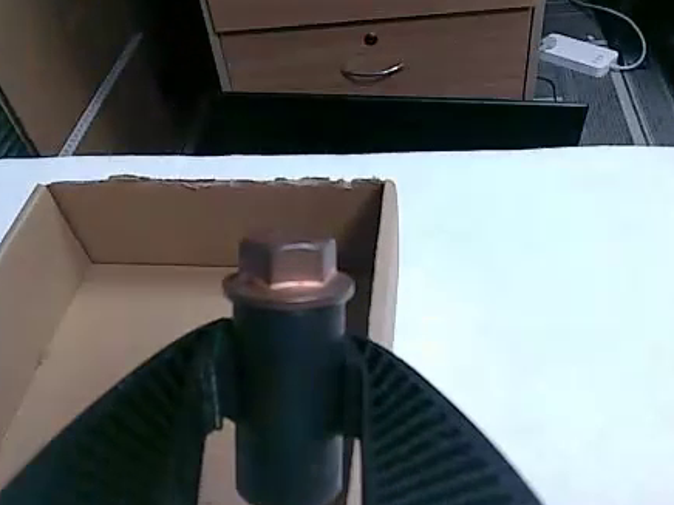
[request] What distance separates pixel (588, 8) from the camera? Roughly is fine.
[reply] ~128 cm
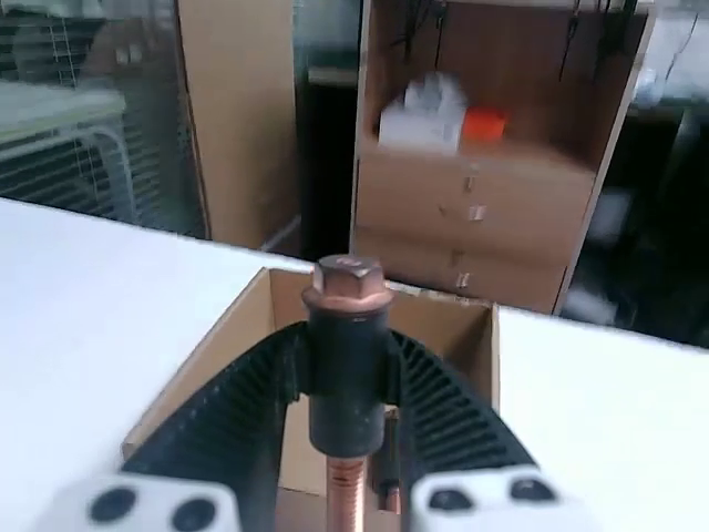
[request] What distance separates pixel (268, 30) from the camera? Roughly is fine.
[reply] ~98 cm
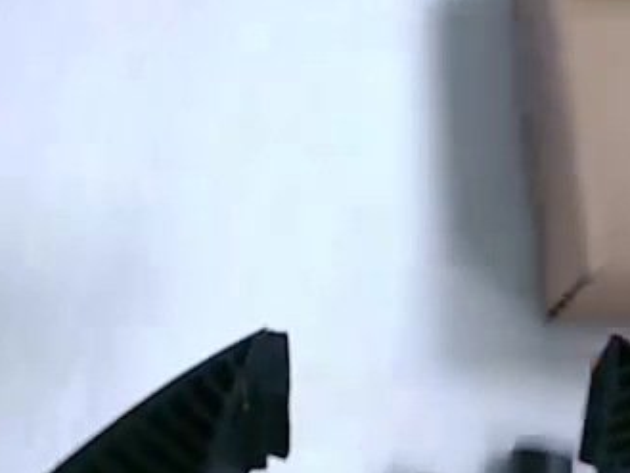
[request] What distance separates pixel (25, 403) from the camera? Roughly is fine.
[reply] ~25 cm
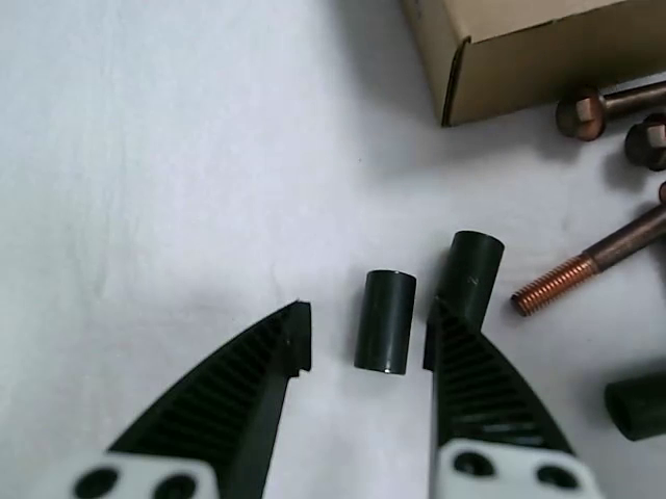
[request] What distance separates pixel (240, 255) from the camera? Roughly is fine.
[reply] ~18 cm
